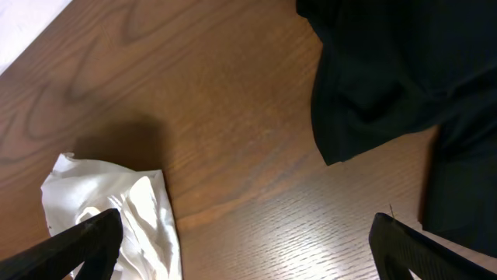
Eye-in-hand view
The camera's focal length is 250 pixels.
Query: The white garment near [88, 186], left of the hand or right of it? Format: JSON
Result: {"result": "left"}
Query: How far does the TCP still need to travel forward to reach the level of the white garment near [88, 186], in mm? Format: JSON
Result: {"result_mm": 167}
